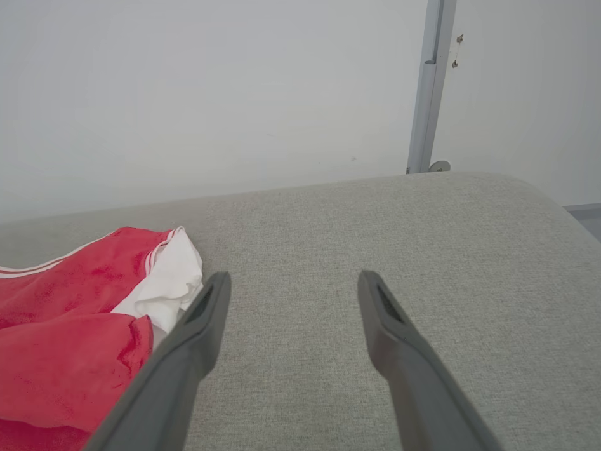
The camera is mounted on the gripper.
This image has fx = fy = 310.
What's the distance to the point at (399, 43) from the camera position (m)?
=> 0.476 m
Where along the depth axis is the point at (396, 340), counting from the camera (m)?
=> 0.083 m
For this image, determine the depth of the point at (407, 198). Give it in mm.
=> 392 mm
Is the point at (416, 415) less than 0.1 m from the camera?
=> Yes
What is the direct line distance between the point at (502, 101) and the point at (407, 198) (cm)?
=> 38.8 cm
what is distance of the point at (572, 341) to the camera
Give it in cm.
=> 23.5 cm
